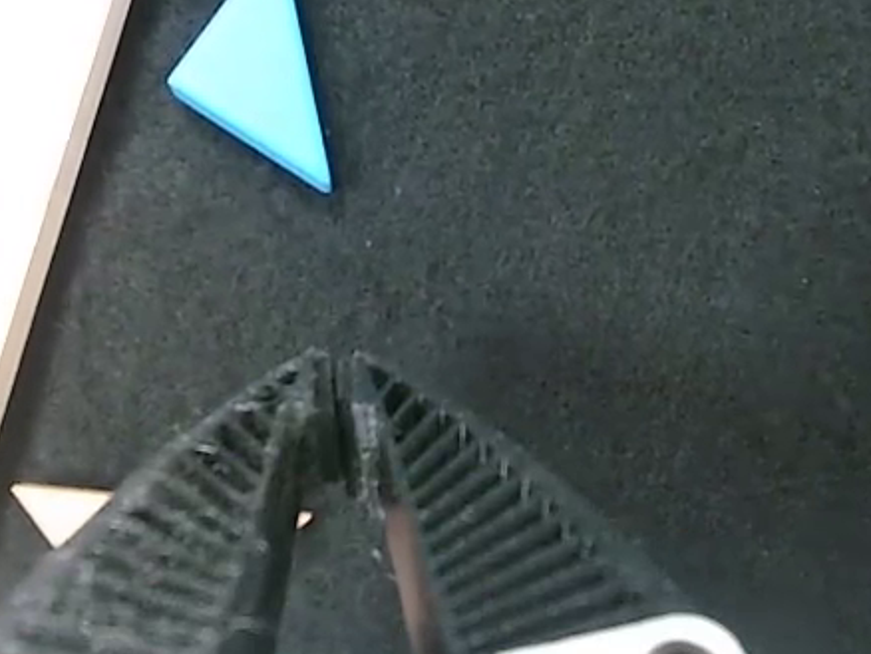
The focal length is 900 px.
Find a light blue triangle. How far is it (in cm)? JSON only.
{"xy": [257, 76], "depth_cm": 15.9}
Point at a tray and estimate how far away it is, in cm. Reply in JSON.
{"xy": [22, 136], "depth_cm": 15.6}
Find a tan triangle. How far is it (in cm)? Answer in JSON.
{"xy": [62, 509], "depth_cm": 14.8}
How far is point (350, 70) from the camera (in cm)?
16.8
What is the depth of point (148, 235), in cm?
16.1
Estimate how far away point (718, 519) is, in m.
0.16
